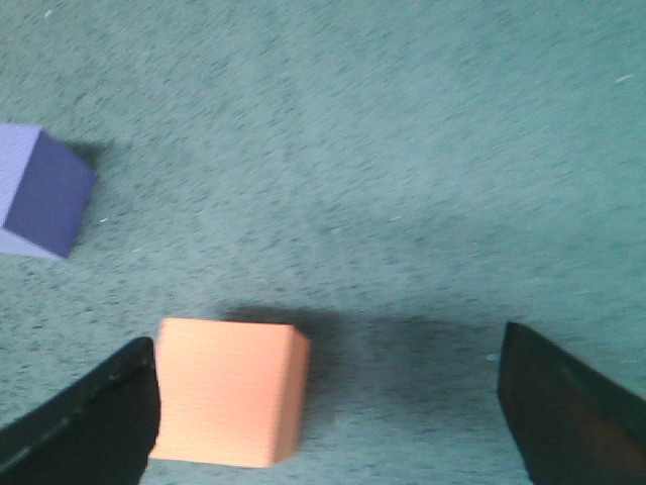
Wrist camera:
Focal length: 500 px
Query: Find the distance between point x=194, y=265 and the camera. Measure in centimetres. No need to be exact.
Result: 31 cm
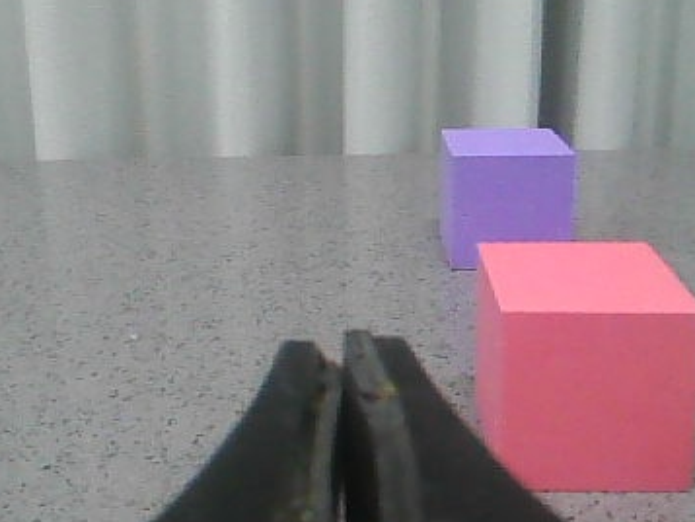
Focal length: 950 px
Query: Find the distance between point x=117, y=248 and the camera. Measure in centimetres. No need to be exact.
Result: 53 cm
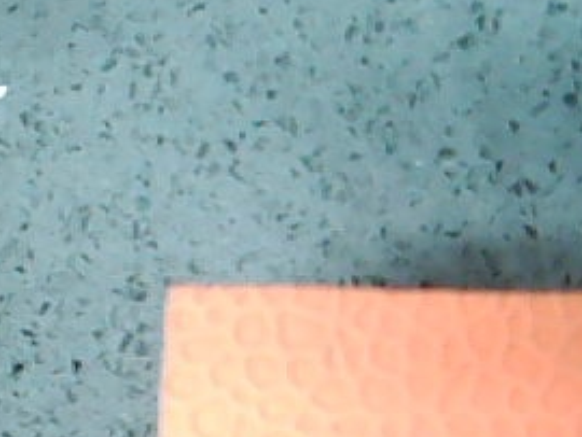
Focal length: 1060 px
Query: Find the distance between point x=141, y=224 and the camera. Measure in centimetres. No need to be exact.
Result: 19 cm
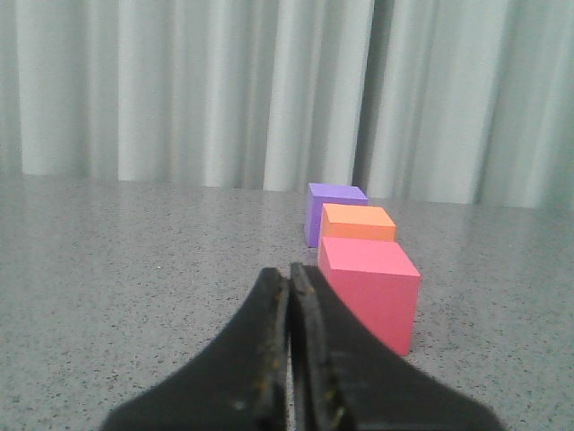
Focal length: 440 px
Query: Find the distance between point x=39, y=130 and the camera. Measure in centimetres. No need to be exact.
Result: 68 cm
